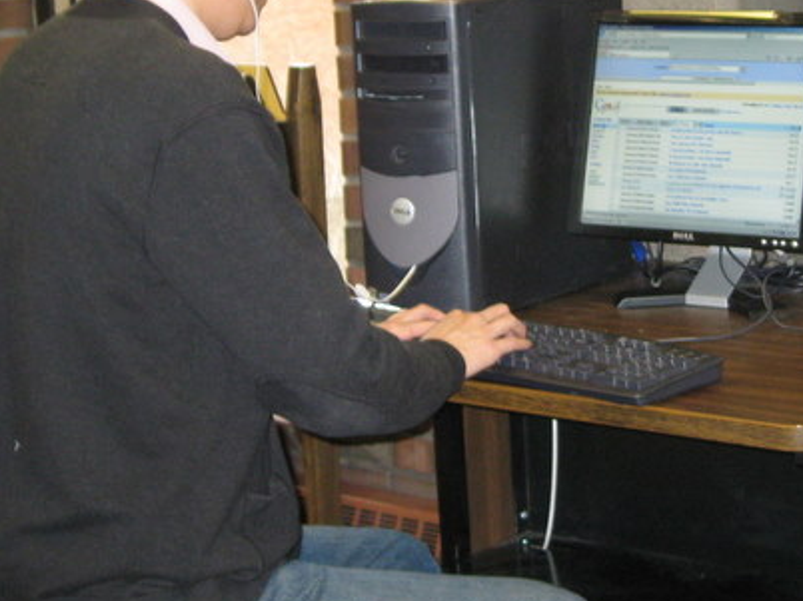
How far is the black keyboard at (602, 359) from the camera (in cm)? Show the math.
Edges: (482, 378), (722, 367)
True size: about 25.5 cm
Size in the image = sqrt((722 - 482)^2 + (378 - 367)^2) = 240 px
Focal length: about 2000 px
Depth = focal length * true size / size in the image = 2000 * 25.5 / 240 = 212.5 cm
